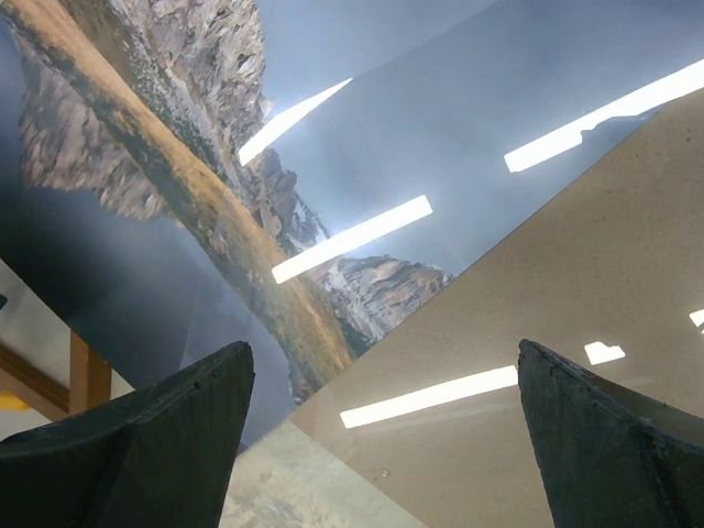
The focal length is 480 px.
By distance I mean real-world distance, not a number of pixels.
dist the spot at x=118, y=198 to the spot at x=685, y=325	34.3 cm.
sensor-to-spot at x=685, y=325 distance	18.5 cm.
the spot at x=118, y=198 depth value	34.1 cm.
the spot at x=607, y=129 distance from viewpoint	18.5 cm.
the spot at x=54, y=305 observed depth	40.5 cm.
measured depth of the spot at x=265, y=207	27.6 cm.
the spot at x=615, y=66 distance to camera	17.9 cm.
depth of the spot at x=471, y=418	24.2 cm.
